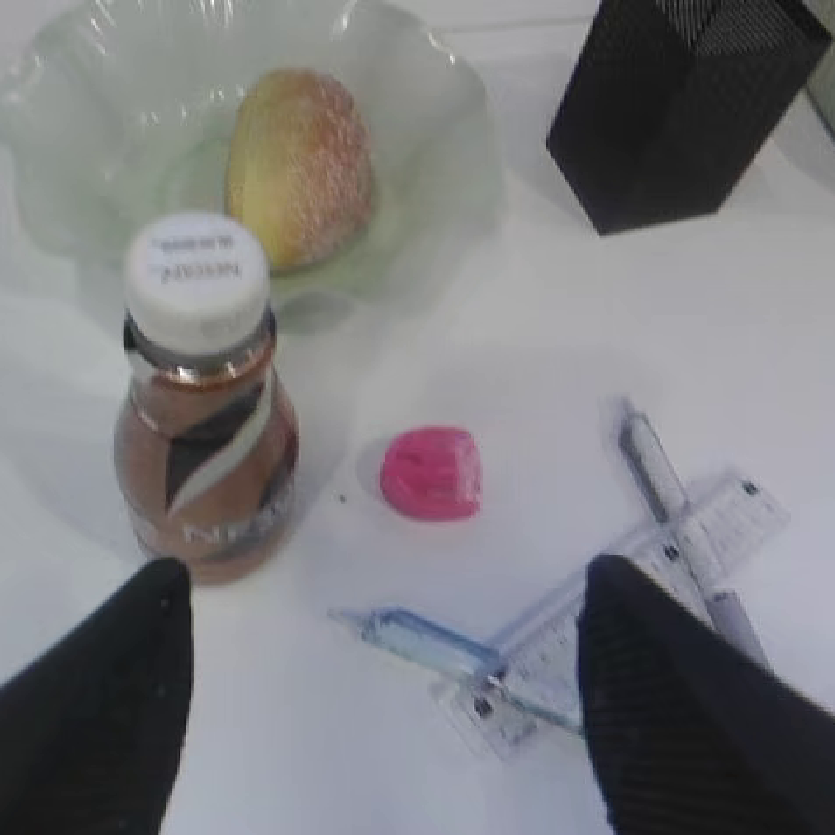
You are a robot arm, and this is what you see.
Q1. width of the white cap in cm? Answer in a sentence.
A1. That'd be about 3.1 centimetres.

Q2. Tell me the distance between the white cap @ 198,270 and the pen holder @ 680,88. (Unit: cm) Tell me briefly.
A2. Straight line: 26.1 centimetres.

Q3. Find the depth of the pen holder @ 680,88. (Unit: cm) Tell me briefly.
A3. Roughly 36.3 centimetres from the viewpoint.

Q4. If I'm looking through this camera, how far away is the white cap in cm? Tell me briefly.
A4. Maybe 19.0 centimetres.

